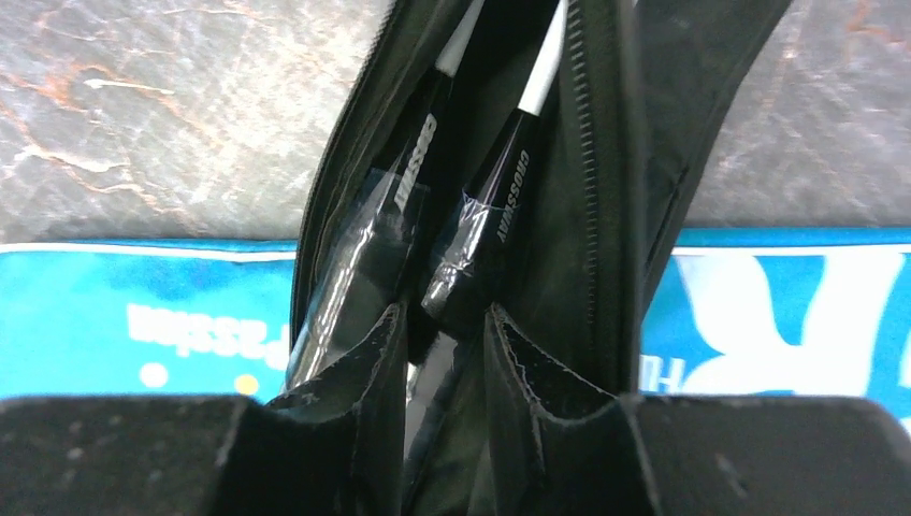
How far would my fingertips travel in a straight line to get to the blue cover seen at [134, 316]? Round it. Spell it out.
Thirteen centimetres

